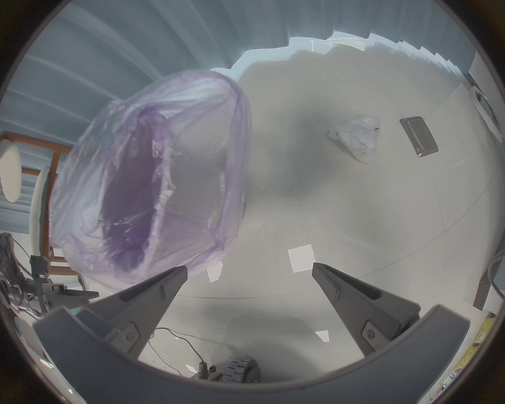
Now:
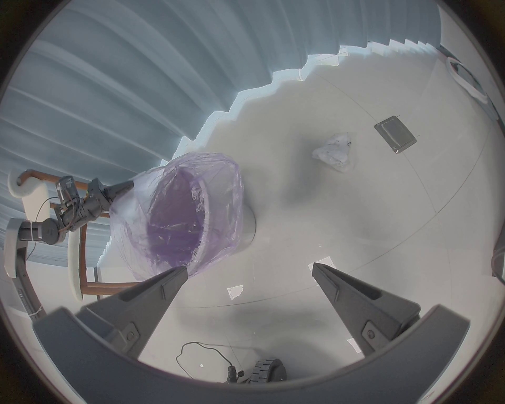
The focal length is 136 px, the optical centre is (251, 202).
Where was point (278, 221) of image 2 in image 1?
[273, 208]
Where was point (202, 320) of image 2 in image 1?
[174, 307]
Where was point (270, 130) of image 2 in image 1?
[279, 96]
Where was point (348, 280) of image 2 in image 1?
on the gripper
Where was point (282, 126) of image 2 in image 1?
[294, 94]
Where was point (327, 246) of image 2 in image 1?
[328, 248]
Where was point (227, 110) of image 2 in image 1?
[229, 66]
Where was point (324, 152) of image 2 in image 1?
[347, 133]
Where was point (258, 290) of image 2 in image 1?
[238, 287]
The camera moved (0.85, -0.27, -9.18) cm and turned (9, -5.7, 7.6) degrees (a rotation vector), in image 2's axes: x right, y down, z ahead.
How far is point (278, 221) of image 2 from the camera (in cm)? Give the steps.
In image 1: (273, 208)
Lens distortion: small
With the camera's turn undone = (273, 208) rotated by (-9, 5.7, -7.6) degrees = (290, 226)
Shift in x = 290 − 278 = 12 px
Pixels from centre = 290 − 251 = 39 px
Depth = (focal length × move right − pixels from centre × move ahead) / shift = (136 × 0.85 − 39 × (-9.18)) / 12 = (115.6 − (-358.02)) / 12 = 473.62 / 12 = 39.5 cm
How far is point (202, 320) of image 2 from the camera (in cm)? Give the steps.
In image 1: (174, 307)
Lens distortion: too large to triangulate
Depth by eye ≈ 43.4 cm
